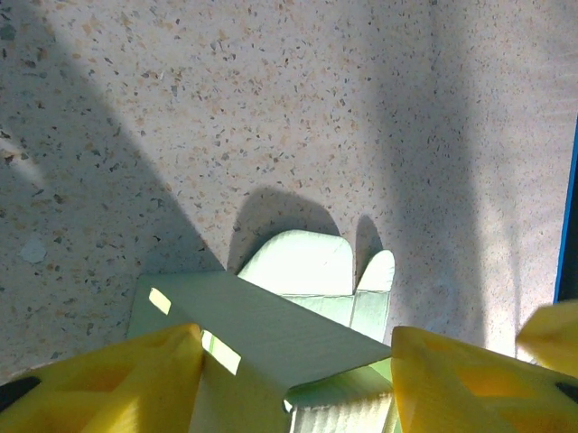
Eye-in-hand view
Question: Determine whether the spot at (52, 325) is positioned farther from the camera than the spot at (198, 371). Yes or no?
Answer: Yes.

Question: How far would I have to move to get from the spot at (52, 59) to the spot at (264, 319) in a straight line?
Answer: 11.3 centimeters.

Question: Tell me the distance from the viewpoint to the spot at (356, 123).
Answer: 21.5 centimeters.

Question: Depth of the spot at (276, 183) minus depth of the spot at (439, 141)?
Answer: -9.3 centimeters.

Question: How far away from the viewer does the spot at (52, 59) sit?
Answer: 11.8 centimeters.

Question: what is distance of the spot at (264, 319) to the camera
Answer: 11.1 centimeters.

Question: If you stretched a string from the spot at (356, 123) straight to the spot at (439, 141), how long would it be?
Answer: 10.0 centimeters.

